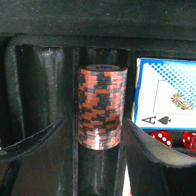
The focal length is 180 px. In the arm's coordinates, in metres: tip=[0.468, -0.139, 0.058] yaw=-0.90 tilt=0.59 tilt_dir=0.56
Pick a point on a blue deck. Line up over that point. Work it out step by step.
Blue deck: at (187, 93)
Going straight down, the gripper lands at: (95, 121)
Error right in the image ≈ 0.081 m
Error up in the image ≈ 0.021 m
Image right, in the arm's axes = (cos(yaw), sin(yaw)) = (cos(-0.90), sin(-0.90)) = (0.622, -0.783)
Image up, in the arm's axes = (-sin(yaw), cos(yaw)) = (0.783, 0.622)
Move = error right × image right + error up × image up = 0.081 × (0.622, -0.783) + 0.021 × (0.783, 0.622) = (0.067, -0.050) m
Goal = tip + move = (0.468, -0.139) + (0.067, -0.050) = (0.535, -0.189) m
Distance to move = √(0.067² + (-0.050)²) = 0.084 m
Lined up before the move (within 0.02 m)? 0.084 ≥ 0.02, so no
